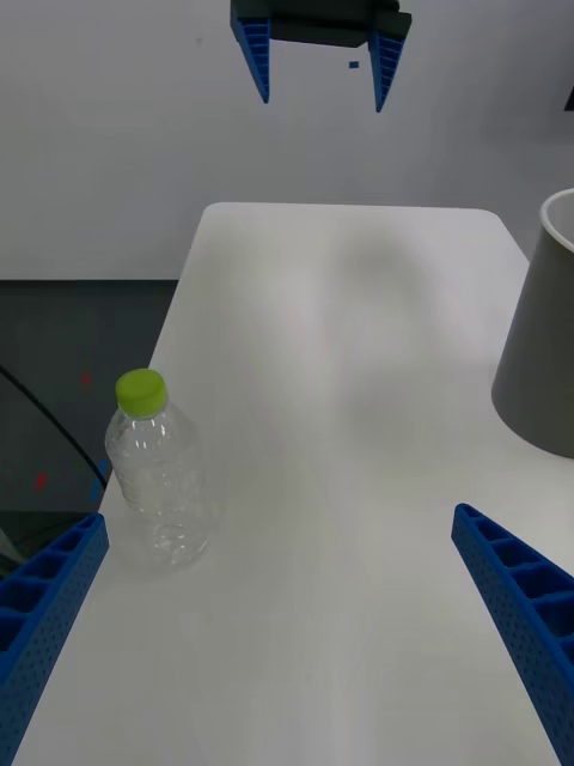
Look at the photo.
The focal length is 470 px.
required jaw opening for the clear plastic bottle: 0.06 metres
